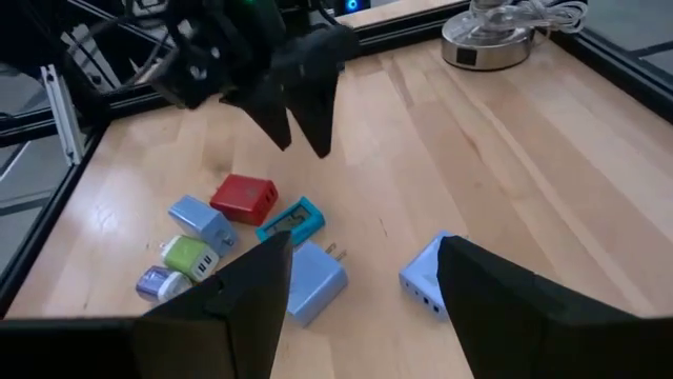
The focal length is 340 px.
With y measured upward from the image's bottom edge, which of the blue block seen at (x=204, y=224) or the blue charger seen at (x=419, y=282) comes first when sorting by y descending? the blue block
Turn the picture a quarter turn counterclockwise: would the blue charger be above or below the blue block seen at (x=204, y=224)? above
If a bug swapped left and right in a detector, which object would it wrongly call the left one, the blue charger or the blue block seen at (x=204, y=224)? the blue charger
